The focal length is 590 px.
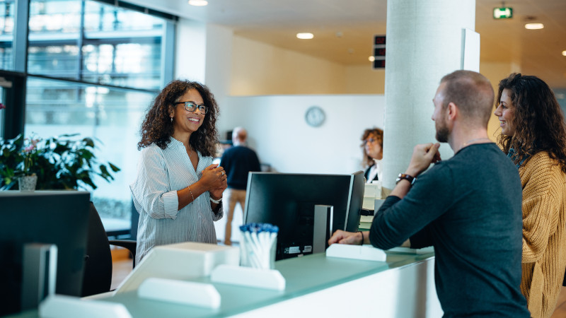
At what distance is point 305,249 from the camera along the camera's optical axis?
8.48ft

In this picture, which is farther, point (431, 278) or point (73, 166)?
point (73, 166)

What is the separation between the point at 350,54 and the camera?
38.9 ft

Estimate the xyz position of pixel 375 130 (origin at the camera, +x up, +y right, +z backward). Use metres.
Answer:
(0.31, 0.99, -6.35)

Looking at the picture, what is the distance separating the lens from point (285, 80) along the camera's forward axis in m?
11.2

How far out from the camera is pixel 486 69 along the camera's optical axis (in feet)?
39.3

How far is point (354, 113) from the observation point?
8.95 metres

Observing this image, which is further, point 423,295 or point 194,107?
point 194,107

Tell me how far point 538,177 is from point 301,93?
945cm

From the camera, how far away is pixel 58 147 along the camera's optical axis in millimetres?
5855

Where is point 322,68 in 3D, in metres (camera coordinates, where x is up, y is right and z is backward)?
(1.93, 0.85, -12.59)

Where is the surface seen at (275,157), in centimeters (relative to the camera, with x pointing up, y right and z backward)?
(2, -12, -948)

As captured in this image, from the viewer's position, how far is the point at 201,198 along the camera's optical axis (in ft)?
9.07

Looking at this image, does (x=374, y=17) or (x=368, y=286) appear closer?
(x=368, y=286)

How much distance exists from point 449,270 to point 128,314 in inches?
42.8

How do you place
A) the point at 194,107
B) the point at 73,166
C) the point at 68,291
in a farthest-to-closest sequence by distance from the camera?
the point at 73,166 > the point at 194,107 > the point at 68,291

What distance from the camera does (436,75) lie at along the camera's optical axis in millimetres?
2963

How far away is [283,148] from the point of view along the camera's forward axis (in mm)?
9445

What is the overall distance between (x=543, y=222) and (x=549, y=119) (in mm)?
450

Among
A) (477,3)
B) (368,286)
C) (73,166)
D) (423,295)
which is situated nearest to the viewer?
(368,286)

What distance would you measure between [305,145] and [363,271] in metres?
7.36

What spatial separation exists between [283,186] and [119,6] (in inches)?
248

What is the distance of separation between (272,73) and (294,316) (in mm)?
9444
